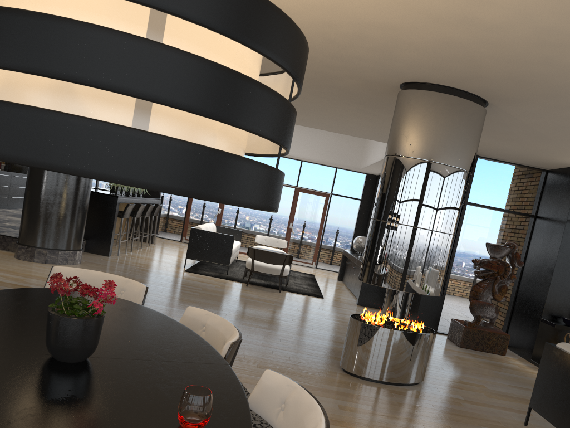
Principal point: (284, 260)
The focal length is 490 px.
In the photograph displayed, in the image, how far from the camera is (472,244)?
7479mm

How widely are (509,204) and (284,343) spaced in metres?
4.35

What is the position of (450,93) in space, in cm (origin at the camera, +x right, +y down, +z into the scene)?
(145, -147, 431)

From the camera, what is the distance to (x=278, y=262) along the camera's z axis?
829cm

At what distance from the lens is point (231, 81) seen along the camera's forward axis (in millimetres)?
598

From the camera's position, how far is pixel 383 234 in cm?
447

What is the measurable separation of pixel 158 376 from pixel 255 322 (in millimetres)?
4280

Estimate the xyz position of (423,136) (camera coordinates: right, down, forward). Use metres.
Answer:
(1.22, -1.10, 4.33)

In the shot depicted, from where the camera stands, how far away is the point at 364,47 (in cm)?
375

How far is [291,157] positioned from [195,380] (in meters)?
11.6

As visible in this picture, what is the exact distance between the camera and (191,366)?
187cm

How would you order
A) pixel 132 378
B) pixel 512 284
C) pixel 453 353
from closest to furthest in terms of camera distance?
pixel 132 378, pixel 453 353, pixel 512 284

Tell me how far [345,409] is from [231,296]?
12.2 feet

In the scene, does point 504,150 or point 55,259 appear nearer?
point 504,150

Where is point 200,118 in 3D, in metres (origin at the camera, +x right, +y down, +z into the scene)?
(-0.11, -0.19, 0.66)

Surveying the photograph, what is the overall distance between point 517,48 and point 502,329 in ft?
17.7

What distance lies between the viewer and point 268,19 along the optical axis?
2.03ft

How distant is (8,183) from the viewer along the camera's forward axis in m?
10.7

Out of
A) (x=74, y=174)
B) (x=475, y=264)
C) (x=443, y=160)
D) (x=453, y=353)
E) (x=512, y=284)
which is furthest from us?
(x=512, y=284)

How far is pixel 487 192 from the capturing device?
739cm

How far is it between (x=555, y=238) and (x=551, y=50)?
429 centimetres

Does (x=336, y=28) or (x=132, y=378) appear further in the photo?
(x=336, y=28)
